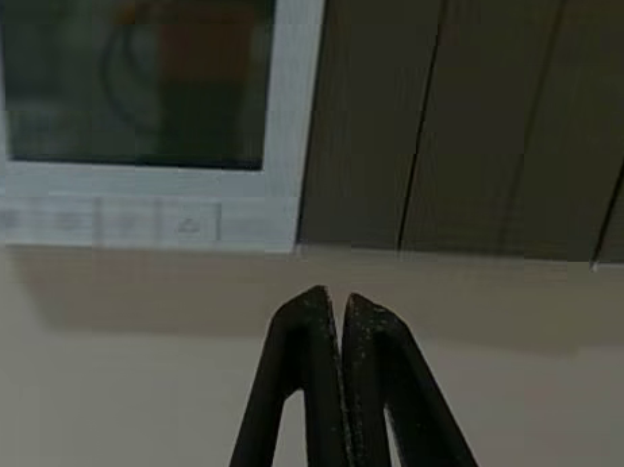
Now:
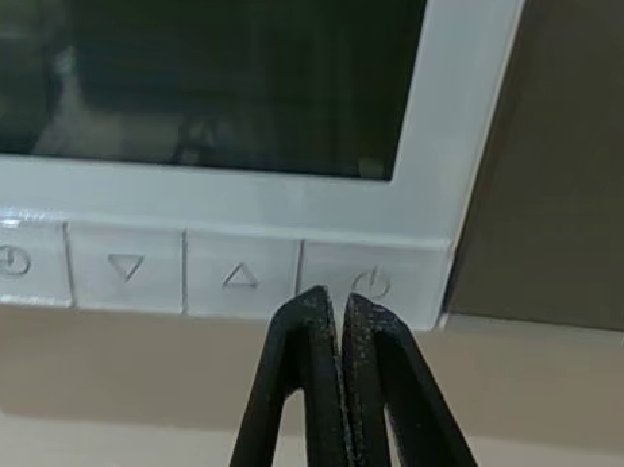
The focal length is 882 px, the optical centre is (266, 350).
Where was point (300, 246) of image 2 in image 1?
[218, 207]
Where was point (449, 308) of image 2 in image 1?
[299, 240]
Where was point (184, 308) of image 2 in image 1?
[156, 244]
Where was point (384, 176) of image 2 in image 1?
[258, 167]
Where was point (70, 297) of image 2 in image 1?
[96, 240]
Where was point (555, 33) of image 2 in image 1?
[332, 95]
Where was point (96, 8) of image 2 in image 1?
[116, 90]
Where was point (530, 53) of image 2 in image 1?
[322, 105]
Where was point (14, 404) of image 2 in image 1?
[53, 320]
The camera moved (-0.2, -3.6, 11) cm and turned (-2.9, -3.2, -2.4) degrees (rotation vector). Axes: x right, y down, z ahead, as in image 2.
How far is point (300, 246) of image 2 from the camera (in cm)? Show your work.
Match in image 1: (218, 207)
Lens distortion: small
Corrected for the turn = (218, 207) rotated by (2.9, 3.2, 2.4) degrees = (274, 160)
Parallax in y = 160 - 246 = -86 px
Pixels from centre = 160 - 350 = -190 px
Depth = (focal length × move down - pixels from centre × move ahead) / parallax = (882 × (-3.6) - (-190) × 11) / (-86) = (-3175.2 - (-2090)) / (-86) = -1085.2 / (-86) = 12.6 cm
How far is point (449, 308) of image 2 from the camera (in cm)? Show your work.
Match in image 1: (299, 240)
Lens distortion: small
Corrected for the turn = (299, 240) rotated by (2.9, 3.2, 2.4) degrees = (355, 196)
Parallax in y = 196 - 308 = -112 px
Pixels from centre = 196 - 350 = -154 px
Depth = (focal length × move down - pixels from centre × move ahead) / parallax = (882 × (-3.6) - (-154) × 11) / (-112) = (-3175.2 - (-1694)) / (-112) = -1481.2 / (-112) = 13.2 cm
